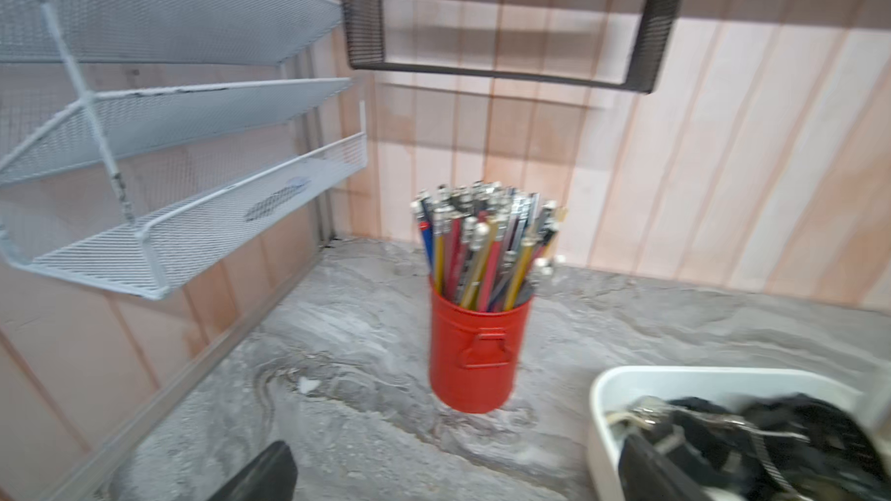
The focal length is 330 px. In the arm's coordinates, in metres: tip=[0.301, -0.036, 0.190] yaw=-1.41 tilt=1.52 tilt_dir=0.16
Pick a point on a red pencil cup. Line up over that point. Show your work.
Red pencil cup: pixel (475, 339)
Going straight down, the gripper lands: below the picture
Offset right in the picture: about 0.020 m
Offset up in the picture: about 0.139 m
Picture right, in the arm's axes = (cos(yaw), sin(yaw)) = (cos(-1.41), sin(-1.41)) = (0.160, -0.987)
Picture up, in the arm's axes = (-sin(yaw), cos(yaw)) = (0.987, 0.160)
Move = offset right * picture right + offset up * picture up = 0.020 * (0.160, -0.987) + 0.139 * (0.987, 0.160) = (0.140, 0.003) m
Goal = tip + move = (0.301, -0.036) + (0.140, 0.003) = (0.441, -0.033) m
Distance to move = sqrt(0.140^2 + 0.003^2) = 0.140 m
Lined up already (within 0.02 m)? 0.140 >= 0.02, so no
